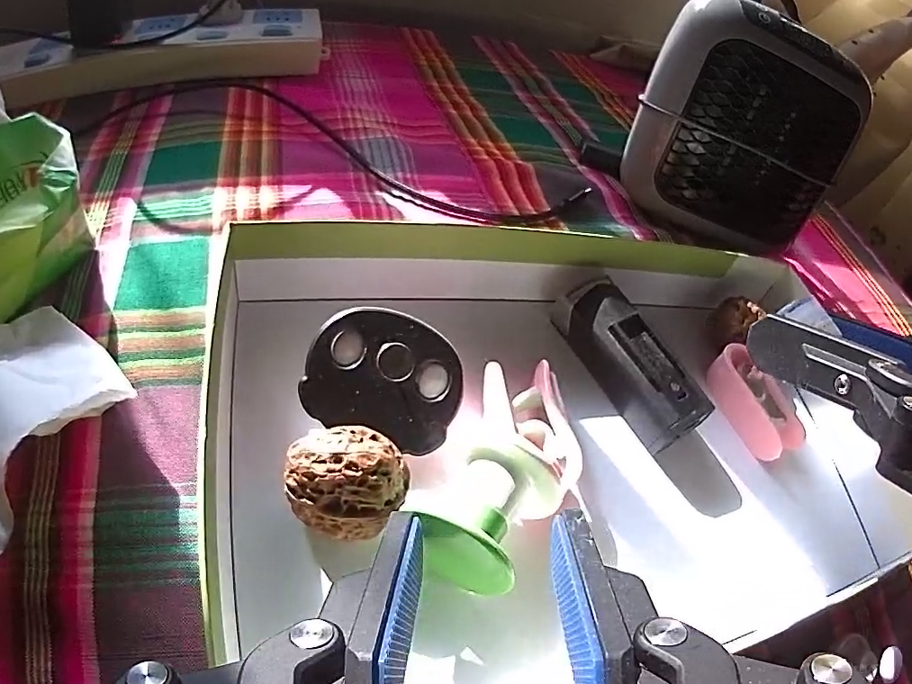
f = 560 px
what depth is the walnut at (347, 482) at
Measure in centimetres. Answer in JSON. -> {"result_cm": 12.4}
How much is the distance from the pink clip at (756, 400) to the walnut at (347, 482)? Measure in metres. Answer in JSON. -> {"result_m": 0.152}
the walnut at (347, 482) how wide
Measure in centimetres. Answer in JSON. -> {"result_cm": 3.1}
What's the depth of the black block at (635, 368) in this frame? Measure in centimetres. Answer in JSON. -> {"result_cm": 18.3}
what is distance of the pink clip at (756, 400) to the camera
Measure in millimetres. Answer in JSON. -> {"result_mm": 193}
